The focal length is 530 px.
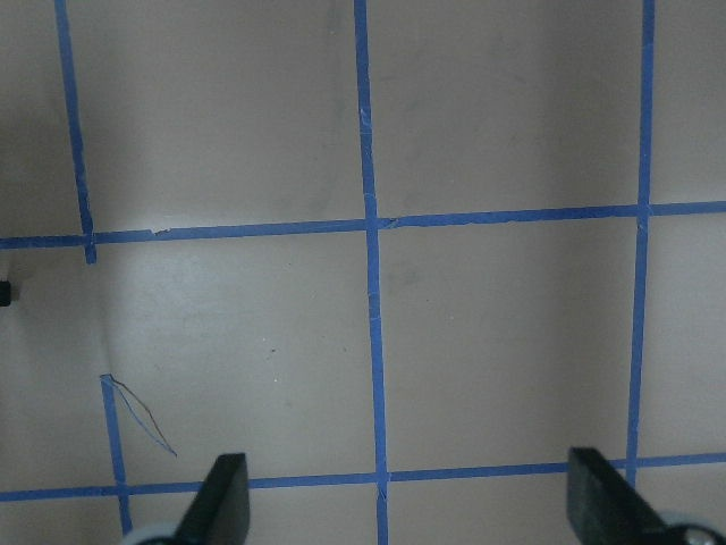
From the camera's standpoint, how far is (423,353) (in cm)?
47.8

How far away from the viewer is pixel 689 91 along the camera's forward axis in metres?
0.442

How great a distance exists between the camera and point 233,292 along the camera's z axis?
466 mm

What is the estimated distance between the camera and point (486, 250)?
1.518 feet

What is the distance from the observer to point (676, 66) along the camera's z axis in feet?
1.438

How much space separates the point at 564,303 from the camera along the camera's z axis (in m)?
0.472

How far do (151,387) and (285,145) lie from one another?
0.249 meters

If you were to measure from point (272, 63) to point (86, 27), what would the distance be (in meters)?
0.153

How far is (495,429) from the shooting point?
491 mm

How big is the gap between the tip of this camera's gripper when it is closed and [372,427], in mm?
340

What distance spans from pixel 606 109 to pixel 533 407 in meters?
0.269

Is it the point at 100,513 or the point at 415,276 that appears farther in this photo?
the point at 100,513

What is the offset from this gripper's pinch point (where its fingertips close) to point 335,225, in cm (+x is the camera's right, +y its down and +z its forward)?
(-3.8, -9.9, 29.7)

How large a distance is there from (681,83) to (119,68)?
18.39 inches

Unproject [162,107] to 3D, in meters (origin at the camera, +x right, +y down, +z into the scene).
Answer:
(-0.168, -0.137, 0.438)

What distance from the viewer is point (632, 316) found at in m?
0.475

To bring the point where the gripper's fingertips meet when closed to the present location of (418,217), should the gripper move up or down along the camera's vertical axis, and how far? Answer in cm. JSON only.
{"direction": "up", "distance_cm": 10.5}

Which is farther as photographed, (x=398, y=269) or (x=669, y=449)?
(x=669, y=449)

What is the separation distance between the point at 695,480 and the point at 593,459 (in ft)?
1.557

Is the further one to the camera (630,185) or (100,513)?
(100,513)

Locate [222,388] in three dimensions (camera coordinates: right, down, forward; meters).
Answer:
(-0.130, 0.106, 0.481)

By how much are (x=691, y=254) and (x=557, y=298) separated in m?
0.124

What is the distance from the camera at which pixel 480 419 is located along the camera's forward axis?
490mm

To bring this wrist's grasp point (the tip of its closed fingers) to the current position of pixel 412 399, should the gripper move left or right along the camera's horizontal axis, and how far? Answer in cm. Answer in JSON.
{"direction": "right", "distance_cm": 3.1}

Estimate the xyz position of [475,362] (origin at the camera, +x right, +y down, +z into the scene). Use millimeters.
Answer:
(100, 82, 480)
